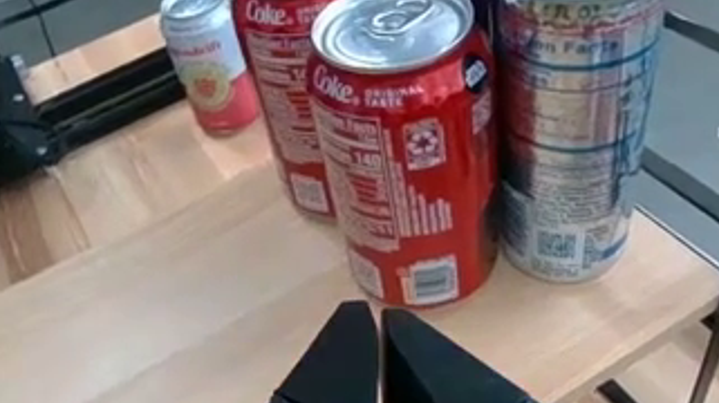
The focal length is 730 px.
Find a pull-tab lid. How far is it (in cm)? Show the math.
Position in the image: (395, 25)
Endpoints: (312, 39), (471, 13)
Span in the image = √((471 − 312)² + (39 − 13)²) = 161 px
Physical span ≈ 5.3 cm
Depth = focal length × physical span / span in the image = 730 × 5.3 / 161 = 24.0 cm
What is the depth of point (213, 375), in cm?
30.4
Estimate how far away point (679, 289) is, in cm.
29.2
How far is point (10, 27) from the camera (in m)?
2.756
